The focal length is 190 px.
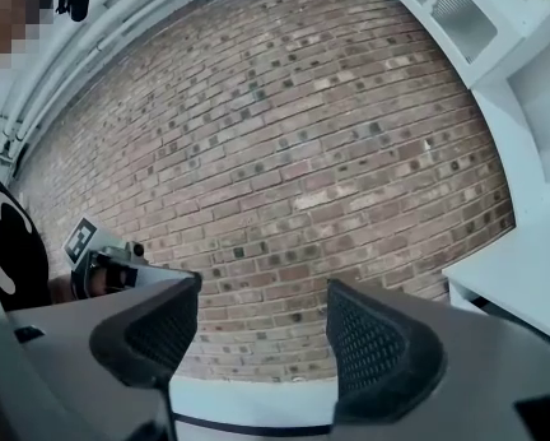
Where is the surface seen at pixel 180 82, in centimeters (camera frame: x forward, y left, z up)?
(73.1, 46.7, 67.4)

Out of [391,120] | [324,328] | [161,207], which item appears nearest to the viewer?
[391,120]

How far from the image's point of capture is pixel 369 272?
65.8 cm

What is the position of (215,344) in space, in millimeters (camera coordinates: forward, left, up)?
(792, 250, -566)

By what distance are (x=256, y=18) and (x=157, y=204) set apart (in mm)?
1050

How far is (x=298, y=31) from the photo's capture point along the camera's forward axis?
2.013ft

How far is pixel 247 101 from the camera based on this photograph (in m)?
0.68

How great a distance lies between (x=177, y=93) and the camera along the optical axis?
0.74m

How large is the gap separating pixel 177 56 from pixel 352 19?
91.2 centimetres

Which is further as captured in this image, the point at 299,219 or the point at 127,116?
the point at 127,116

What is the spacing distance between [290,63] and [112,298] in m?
0.90

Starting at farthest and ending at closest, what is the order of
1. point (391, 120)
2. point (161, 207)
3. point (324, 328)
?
point (161, 207)
point (324, 328)
point (391, 120)

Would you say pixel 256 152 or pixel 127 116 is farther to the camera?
pixel 127 116

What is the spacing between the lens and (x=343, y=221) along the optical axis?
662 millimetres

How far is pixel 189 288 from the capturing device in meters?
0.08

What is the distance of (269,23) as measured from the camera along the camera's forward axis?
63.0 centimetres

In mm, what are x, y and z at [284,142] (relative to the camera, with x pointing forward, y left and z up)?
(674, -39, 288)

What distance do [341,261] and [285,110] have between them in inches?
23.46

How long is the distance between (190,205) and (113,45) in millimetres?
1420

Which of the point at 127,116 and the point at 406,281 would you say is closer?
the point at 406,281

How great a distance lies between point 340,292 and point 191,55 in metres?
1.16

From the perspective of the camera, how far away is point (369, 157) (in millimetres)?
626

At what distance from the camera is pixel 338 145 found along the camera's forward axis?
0.64 m
